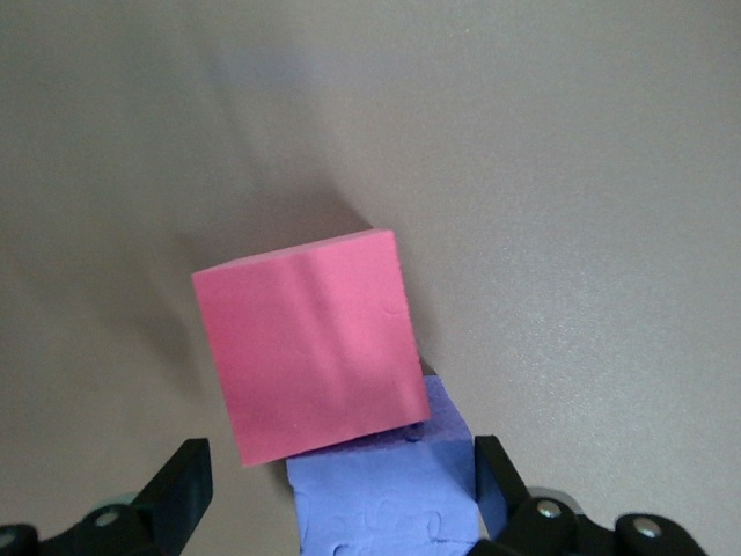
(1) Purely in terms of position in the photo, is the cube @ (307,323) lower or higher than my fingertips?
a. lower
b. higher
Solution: b. higher
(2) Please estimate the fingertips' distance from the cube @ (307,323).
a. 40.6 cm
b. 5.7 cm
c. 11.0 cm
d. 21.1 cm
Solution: b. 5.7 cm
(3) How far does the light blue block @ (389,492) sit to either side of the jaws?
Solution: Right by 1.6 cm.
